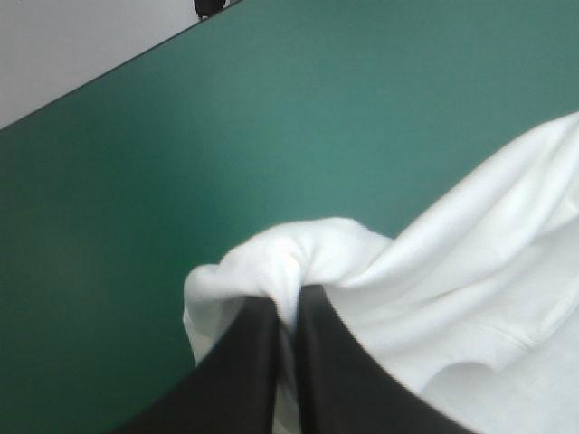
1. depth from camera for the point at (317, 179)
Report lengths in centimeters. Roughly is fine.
33 cm
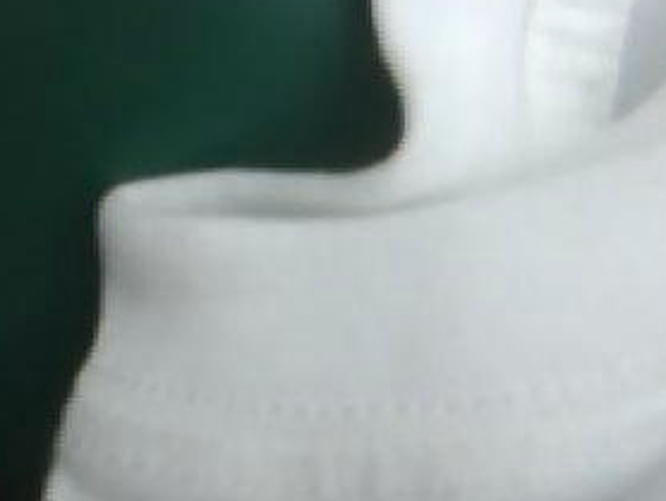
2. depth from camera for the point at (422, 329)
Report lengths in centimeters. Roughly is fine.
10 cm
